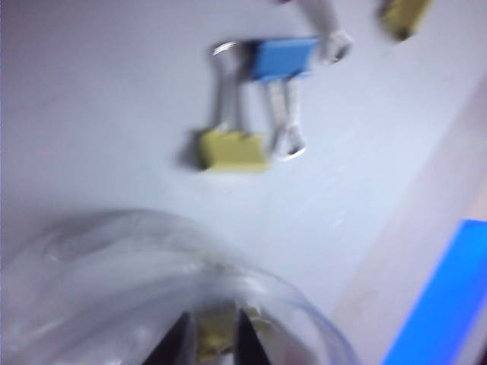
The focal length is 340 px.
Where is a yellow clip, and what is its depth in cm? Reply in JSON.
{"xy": [227, 151], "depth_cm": 13.2}
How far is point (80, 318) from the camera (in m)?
0.12
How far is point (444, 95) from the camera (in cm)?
20.4
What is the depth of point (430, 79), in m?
0.20
